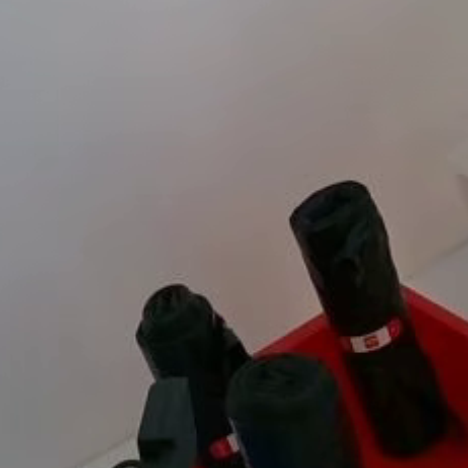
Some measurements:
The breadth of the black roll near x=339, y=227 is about 4 cm.
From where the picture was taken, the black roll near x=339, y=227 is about 39 cm away.
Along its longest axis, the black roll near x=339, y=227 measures 16 cm.
